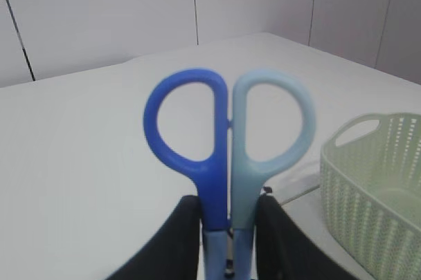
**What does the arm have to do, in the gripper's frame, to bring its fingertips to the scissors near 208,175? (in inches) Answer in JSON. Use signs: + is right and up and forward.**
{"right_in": -0.3, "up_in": 0.8, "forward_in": -0.2}

